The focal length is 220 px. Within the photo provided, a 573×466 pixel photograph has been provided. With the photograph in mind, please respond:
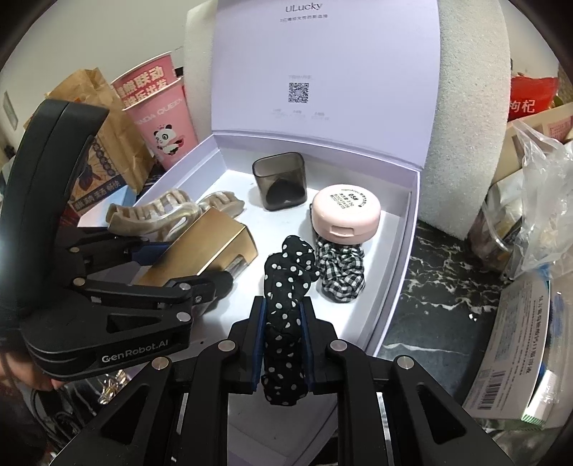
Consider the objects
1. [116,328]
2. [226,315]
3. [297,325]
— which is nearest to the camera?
[116,328]

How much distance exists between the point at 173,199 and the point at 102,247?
73 millimetres

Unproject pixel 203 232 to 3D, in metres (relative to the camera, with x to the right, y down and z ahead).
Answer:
(-0.060, -0.010, 0.161)

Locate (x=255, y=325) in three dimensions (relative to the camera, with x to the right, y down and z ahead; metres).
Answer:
(-0.012, 0.035, 0.091)

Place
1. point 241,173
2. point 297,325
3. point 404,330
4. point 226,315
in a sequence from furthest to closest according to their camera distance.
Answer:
1. point 241,173
2. point 226,315
3. point 404,330
4. point 297,325

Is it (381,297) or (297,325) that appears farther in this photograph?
(381,297)

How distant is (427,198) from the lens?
15.6 centimetres

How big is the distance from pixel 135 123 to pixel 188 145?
0.08m

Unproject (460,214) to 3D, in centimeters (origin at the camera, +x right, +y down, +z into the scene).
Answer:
(15.0, -2.5, 14.0)

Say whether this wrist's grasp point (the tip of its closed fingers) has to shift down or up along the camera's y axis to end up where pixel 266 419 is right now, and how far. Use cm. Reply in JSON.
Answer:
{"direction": "down", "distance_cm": 8.0}

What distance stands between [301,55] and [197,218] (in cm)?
16.6

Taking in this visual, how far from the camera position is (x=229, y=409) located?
0.389ft

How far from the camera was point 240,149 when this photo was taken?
0.740 feet

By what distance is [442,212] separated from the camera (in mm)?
152

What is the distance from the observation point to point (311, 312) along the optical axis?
0.332 ft

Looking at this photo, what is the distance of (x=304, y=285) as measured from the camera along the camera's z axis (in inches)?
4.61

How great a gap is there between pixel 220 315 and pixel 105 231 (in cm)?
11.5

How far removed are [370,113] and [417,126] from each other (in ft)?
0.12

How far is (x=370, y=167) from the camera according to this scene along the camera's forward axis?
16.3cm

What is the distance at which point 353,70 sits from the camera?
123mm

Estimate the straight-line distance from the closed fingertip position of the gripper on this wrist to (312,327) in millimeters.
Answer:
40

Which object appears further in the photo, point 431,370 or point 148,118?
point 148,118

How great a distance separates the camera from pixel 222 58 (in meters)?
0.17

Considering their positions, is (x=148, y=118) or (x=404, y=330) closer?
(x=404, y=330)

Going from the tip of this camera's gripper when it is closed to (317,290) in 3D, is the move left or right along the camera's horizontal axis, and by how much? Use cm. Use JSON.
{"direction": "right", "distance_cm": 2.5}

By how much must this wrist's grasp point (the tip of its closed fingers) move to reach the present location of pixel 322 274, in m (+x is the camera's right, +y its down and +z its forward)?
(0.027, -0.016, 0.024)

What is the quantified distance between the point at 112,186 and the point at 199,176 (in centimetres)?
16.9
